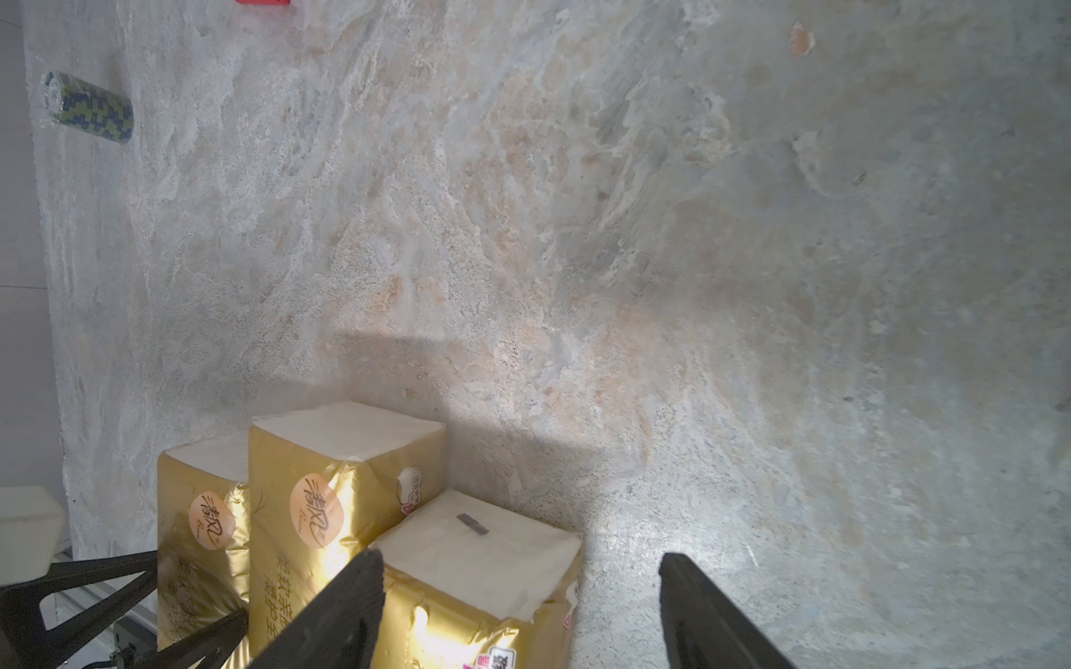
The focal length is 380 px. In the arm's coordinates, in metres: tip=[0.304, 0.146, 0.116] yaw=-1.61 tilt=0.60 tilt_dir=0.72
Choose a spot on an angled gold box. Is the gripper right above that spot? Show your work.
Angled gold box: pixel (347, 463)
Where the gripper would land: (609, 454)
Error right in the image ≈ -0.098 m
Error up in the image ≈ 0.003 m
Image right, in the arm's axes = (cos(yaw), sin(yaw)) = (cos(-1.61), sin(-1.61)) = (-0.039, -0.999)
Image up, in the arm's axes = (-sin(yaw), cos(yaw)) = (0.999, -0.039)
Move = error right × image right + error up × image up = -0.098 × (-0.039, -0.999) + 0.003 × (0.999, -0.039) = (0.007, 0.098) m
Goal = tip + move = (0.304, 0.146) + (0.007, 0.098) = (0.311, 0.244) m
Distance to move = √(0.007² + 0.098²) = 0.098 m
Lined up (within 0.02 m)? 0.098 ≥ 0.02, so no
